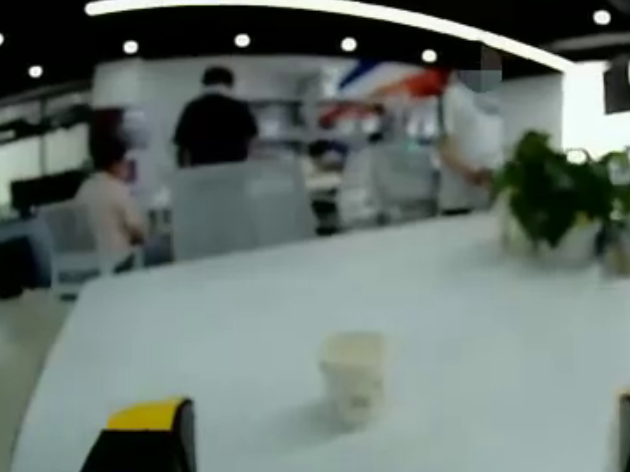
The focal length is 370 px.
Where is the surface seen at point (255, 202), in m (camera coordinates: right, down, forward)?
(-0.183, -0.100, 1.125)

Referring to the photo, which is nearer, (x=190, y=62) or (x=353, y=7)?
(x=353, y=7)

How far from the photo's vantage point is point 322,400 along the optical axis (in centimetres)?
39.4

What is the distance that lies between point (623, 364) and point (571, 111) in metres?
5.982

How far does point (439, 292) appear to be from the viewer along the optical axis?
0.663m

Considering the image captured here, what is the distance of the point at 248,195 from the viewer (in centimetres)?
111.8

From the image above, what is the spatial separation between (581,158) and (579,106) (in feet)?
17.874

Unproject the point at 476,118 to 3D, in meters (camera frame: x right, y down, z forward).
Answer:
(0.675, -0.514, 1.442)

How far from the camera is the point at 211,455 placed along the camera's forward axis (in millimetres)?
316

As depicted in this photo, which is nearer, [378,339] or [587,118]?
[378,339]

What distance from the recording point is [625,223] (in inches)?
23.53

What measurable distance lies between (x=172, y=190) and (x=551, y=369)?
3.320ft

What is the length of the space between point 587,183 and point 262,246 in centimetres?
89.1

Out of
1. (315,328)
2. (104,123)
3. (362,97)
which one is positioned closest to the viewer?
(315,328)

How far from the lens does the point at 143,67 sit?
4.241 m

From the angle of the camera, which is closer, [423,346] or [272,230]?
[423,346]

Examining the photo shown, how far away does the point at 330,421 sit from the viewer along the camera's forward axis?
35.5cm

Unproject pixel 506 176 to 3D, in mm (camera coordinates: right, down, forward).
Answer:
(427, -139, 758)

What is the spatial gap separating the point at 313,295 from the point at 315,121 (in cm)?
487.5

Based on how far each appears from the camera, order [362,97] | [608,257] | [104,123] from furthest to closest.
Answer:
1. [362,97]
2. [104,123]
3. [608,257]

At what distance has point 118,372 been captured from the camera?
1.533ft

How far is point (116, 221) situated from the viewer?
2.019 meters

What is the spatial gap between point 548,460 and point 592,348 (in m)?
0.231
